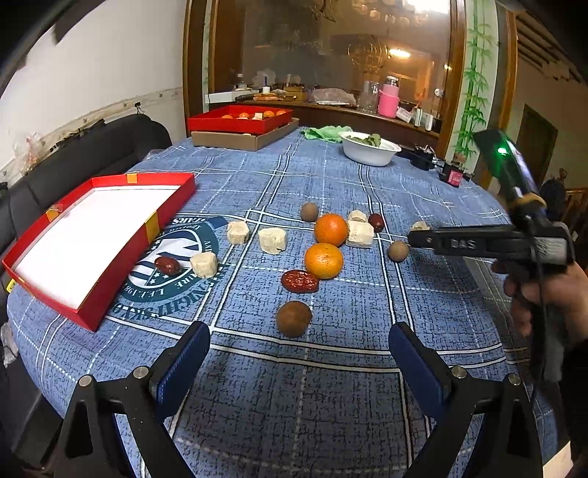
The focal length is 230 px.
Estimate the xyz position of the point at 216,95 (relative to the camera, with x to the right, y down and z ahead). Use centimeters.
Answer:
(-42.2, -88.6, 91.9)

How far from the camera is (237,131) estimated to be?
0.482 m

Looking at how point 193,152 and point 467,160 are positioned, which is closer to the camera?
point 193,152

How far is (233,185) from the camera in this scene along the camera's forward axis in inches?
13.14

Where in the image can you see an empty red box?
[92, 235]

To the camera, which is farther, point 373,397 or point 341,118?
point 341,118

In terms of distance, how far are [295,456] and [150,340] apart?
5.09 inches

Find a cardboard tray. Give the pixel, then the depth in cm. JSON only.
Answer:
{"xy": [244, 139], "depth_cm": 45.8}

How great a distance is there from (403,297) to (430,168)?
51.4 cm

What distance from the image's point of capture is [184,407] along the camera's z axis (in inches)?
4.15

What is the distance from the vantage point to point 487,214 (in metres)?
0.348

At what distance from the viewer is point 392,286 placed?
0.199 m

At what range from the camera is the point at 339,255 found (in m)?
0.192

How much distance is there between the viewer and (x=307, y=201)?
0.305 m

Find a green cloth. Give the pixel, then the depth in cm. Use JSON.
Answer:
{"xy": [323, 132], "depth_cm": 58.3}

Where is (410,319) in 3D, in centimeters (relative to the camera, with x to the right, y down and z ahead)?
(9.7, 4.9, 17.0)

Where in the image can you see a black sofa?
(74, 161)

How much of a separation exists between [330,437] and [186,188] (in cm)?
32.6

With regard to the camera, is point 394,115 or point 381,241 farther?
point 394,115

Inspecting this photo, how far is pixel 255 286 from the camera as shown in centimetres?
19.1
